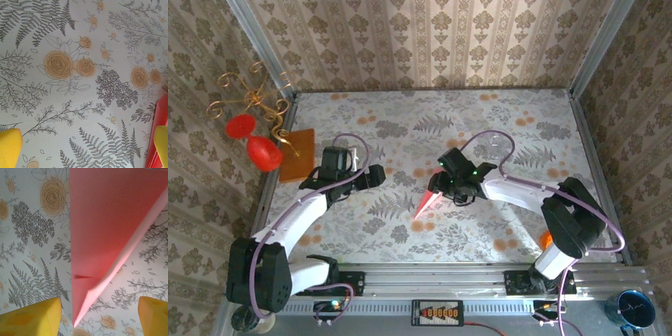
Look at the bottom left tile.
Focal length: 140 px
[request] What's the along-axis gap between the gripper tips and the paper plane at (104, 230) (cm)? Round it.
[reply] About 7 cm along the axis.
